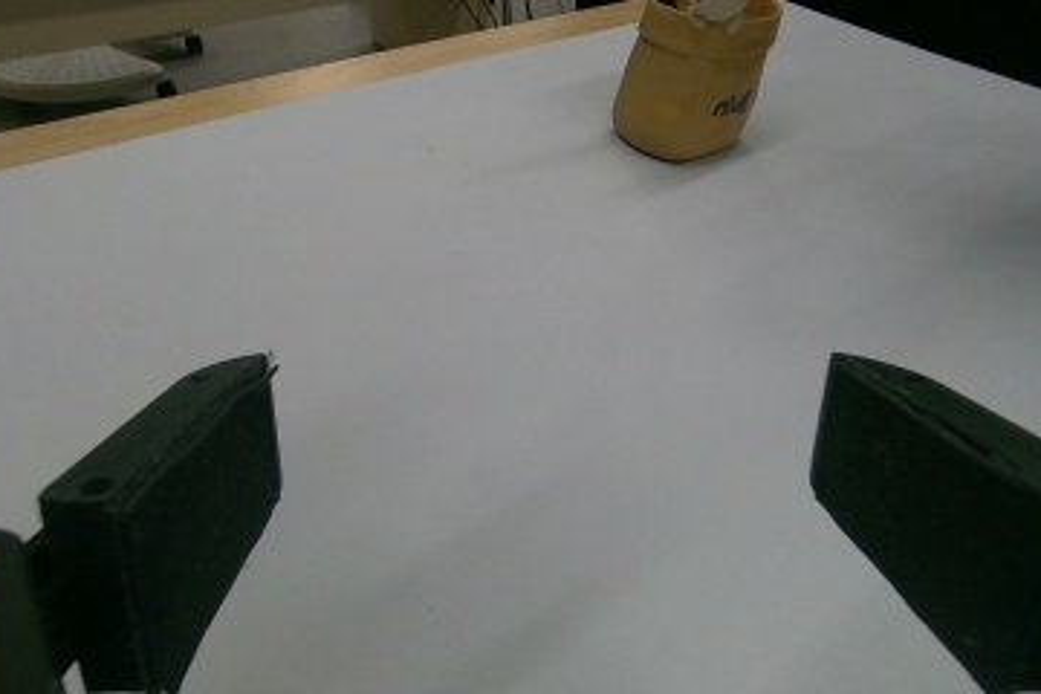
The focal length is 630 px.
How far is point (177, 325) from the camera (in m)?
0.26
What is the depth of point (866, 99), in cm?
44.5
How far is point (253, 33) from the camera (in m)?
2.05
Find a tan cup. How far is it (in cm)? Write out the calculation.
Position in the image: (686, 93)
Edge pixels: (634, 52), (755, 91)
Span in pixels = √((755 − 634)² + (91 − 52)²) = 127 px
True span ≈ 7.2 cm
Distance = focal length × true span ÷ span in pixels = 630 × 7.2 ÷ 127 = 35.7 cm
